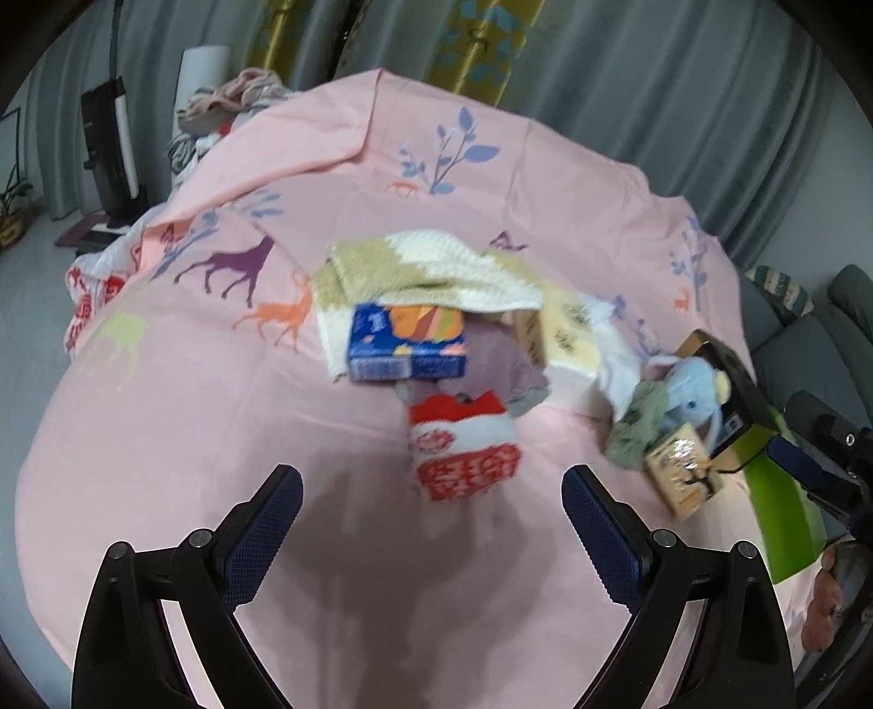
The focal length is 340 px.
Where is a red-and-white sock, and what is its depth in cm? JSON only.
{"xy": [465, 449], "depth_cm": 16.9}
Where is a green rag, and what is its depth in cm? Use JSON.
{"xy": [632, 434], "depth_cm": 21.3}
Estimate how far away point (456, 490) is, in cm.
16.2
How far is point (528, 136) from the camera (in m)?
0.488
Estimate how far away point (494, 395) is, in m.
0.209
